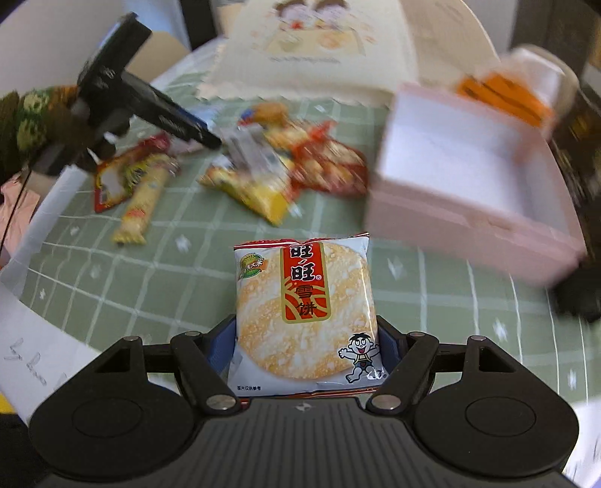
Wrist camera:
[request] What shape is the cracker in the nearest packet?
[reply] Round and flat
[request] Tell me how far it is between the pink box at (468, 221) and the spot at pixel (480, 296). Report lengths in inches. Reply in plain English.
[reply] Approximately 2.6 in.
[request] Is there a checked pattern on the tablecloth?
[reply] Yes, the tablecloth has a checked pattern.
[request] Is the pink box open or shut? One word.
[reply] Open
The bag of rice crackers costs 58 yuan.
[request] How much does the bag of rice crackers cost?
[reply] 58 yuan
